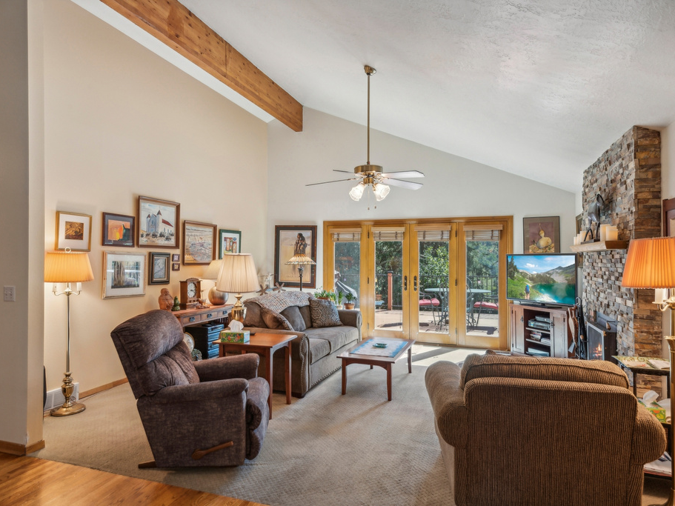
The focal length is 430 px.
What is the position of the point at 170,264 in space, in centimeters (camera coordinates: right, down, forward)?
(-207, 14, 524)

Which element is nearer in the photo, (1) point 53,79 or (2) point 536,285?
(1) point 53,79

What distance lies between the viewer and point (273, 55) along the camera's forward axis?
4.85 m

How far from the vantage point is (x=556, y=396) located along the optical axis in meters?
2.03

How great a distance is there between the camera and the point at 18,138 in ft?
9.68

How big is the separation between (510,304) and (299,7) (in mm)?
4704

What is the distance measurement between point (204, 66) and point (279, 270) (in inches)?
145

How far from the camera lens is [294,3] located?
10.6ft

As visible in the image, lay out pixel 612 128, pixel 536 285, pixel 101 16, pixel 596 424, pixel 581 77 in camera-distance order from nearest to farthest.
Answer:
pixel 596 424 < pixel 581 77 < pixel 612 128 < pixel 101 16 < pixel 536 285

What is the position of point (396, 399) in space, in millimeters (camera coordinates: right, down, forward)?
(565, 1420, 4137)

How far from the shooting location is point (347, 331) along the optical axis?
5.40 metres

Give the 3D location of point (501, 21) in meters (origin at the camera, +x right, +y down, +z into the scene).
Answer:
(0.88, -1.24, 2.31)

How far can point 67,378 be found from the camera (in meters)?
3.81

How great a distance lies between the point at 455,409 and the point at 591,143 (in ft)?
9.63

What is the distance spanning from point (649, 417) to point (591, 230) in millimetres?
2673

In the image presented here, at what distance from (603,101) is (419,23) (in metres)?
1.33

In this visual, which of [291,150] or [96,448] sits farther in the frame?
[291,150]

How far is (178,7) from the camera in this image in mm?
3959

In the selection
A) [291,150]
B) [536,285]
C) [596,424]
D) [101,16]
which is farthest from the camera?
[291,150]

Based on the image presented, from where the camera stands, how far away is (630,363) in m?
2.75

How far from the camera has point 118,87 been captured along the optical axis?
4532 millimetres

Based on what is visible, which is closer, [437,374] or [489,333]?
[437,374]

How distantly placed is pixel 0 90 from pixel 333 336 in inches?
147
